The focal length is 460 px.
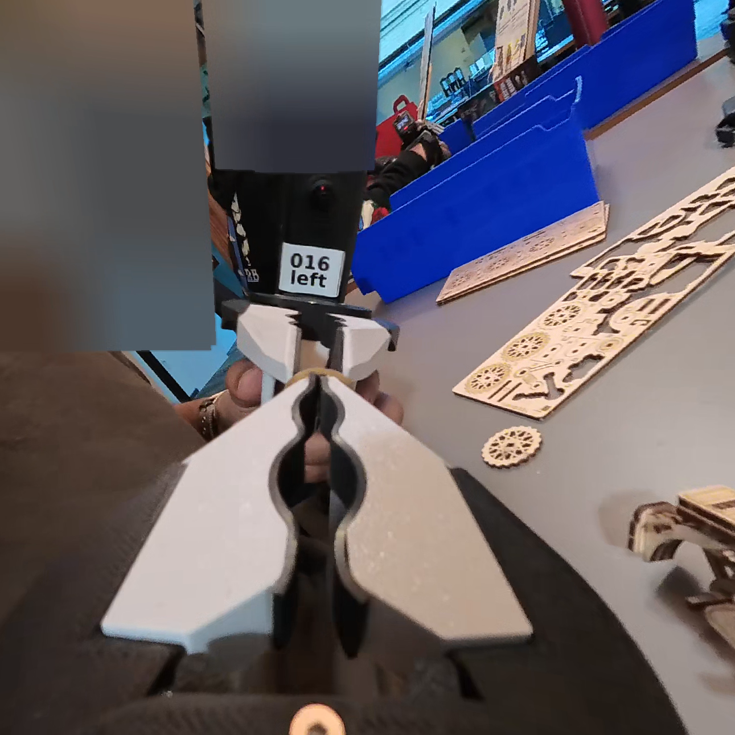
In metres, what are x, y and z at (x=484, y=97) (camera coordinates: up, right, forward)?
(0.584, 0.245, 1.129)

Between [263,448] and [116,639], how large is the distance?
4.6 centimetres

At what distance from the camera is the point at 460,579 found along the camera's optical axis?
7.0 cm

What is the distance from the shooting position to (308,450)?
253mm

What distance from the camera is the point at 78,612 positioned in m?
0.058

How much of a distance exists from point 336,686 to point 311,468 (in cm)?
11.2

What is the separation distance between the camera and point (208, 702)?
0.154 feet

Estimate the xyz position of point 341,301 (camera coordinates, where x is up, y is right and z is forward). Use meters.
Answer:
(0.040, -0.020, 0.304)

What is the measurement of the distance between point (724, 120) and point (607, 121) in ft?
1.167

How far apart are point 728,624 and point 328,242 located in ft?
0.798

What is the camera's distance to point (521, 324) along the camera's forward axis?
15.22 inches

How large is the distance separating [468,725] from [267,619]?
0.031 metres

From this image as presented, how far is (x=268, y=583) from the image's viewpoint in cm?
6.6

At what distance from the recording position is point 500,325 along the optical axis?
1.327 ft

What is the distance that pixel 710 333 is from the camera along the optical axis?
0.264 meters

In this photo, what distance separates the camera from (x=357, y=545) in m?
0.074

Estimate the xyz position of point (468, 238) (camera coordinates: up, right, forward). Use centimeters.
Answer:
(14.4, 11.1, 57.3)
